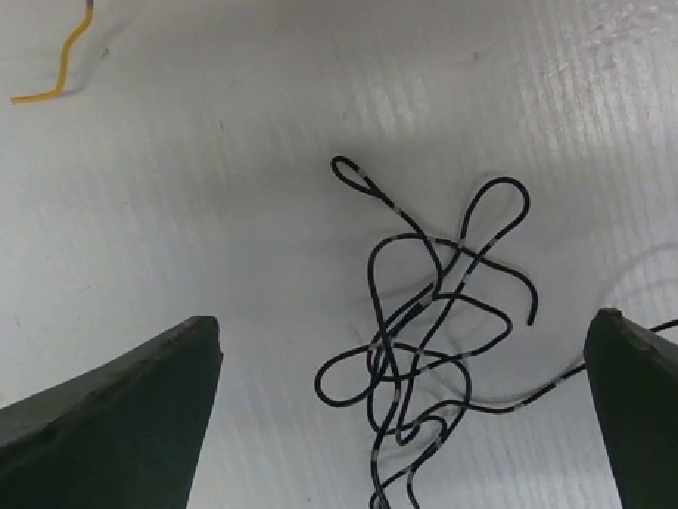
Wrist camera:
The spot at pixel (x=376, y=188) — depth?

roughly 172 mm

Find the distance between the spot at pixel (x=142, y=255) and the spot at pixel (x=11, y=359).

roughly 58 mm

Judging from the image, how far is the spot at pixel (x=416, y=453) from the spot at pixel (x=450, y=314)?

roughly 45 mm

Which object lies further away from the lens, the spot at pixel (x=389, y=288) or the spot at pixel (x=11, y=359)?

the spot at pixel (x=11, y=359)

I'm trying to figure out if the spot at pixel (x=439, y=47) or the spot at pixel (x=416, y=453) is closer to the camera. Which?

the spot at pixel (x=439, y=47)

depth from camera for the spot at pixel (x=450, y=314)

roughly 177 mm

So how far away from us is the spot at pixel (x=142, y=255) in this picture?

roughly 191 mm

